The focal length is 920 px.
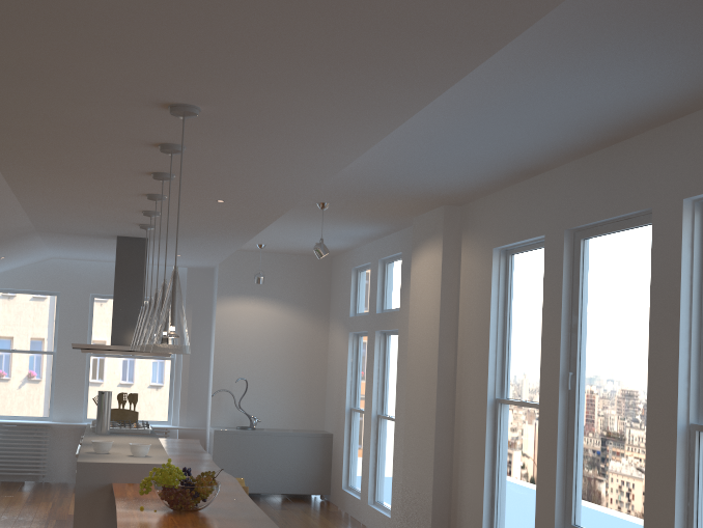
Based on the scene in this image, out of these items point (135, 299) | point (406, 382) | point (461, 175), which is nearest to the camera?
point (461, 175)

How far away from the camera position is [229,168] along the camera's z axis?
4865mm

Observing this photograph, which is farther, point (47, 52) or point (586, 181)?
point (586, 181)

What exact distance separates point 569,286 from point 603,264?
1.03 ft

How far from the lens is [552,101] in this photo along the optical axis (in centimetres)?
409

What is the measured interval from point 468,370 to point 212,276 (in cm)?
491

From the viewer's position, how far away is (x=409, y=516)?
277 inches

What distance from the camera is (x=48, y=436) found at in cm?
1000

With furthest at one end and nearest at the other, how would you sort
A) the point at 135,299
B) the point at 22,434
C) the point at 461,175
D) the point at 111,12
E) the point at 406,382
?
the point at 22,434 > the point at 135,299 > the point at 406,382 > the point at 461,175 > the point at 111,12

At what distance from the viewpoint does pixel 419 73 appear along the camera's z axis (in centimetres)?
317

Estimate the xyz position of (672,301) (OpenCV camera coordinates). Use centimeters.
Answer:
(143, 17, 423)

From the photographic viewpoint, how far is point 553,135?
4673 mm

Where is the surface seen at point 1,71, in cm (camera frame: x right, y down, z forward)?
(-126, -70, 328)

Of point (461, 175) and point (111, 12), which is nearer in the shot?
point (111, 12)

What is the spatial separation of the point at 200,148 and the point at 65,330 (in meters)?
6.49

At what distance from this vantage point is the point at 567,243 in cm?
526

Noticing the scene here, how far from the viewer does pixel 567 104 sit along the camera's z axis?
4.13 m

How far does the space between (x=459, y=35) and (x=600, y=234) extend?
2.47 meters

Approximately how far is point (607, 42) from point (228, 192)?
9.16 ft

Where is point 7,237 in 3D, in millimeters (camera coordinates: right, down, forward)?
(-2921, -232, 7662)

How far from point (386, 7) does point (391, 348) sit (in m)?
6.16

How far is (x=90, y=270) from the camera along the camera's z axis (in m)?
10.4
